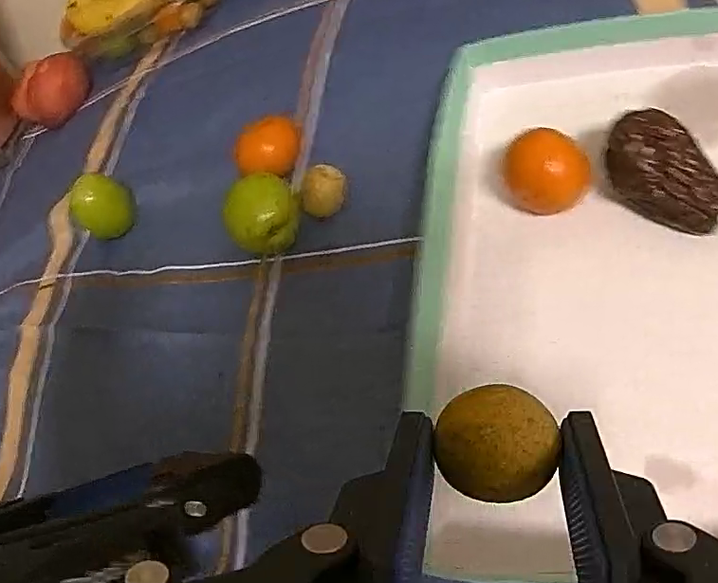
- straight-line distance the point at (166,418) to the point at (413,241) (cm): 15
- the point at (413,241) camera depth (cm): 26
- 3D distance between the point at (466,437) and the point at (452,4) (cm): 30
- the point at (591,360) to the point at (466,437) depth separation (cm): 8
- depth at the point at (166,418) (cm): 28
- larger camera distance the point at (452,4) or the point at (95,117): point at (95,117)
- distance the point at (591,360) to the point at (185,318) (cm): 21
